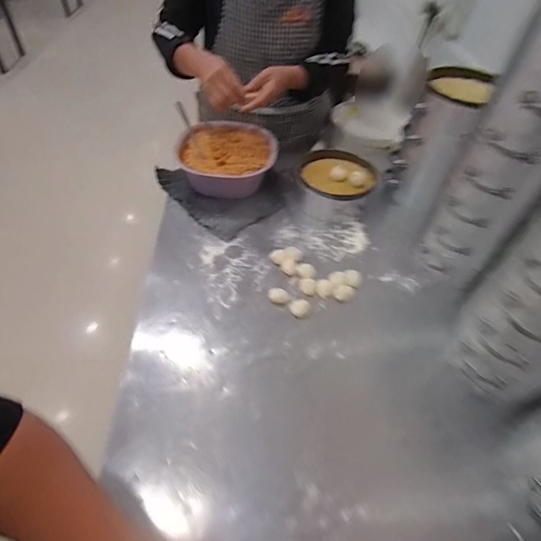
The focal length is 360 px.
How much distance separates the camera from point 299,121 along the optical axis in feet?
3.498

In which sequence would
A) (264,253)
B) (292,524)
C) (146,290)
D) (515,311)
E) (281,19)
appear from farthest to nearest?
1. (281,19)
2. (264,253)
3. (146,290)
4. (515,311)
5. (292,524)

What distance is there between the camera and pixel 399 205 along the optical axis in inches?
35.78

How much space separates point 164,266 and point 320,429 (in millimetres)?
409

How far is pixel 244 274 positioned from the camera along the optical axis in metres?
0.713

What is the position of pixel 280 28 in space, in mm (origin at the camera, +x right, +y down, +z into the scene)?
(25, -619, 918)

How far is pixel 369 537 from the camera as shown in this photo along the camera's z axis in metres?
0.453

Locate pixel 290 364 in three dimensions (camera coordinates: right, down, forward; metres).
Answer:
(0.033, 0.158, 0.600)

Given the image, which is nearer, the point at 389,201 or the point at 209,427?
the point at 209,427

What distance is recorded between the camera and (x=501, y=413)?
0.585m

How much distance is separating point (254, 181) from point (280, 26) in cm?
41.7

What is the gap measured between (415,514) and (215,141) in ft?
2.714

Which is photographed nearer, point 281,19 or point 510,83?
point 510,83

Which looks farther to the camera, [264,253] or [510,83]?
[264,253]

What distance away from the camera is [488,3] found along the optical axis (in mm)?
1018

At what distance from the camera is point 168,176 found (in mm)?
862

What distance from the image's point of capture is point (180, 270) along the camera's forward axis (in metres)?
0.696

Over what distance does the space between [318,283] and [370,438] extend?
28.2cm

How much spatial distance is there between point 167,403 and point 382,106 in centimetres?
111.6

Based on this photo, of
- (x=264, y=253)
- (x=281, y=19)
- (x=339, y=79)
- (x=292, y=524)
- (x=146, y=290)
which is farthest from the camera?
(x=339, y=79)

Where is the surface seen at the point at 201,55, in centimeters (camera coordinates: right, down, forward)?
(-17.4, -54.2, 90.8)

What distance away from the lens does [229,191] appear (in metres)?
0.858

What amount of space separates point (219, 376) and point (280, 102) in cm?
73.9
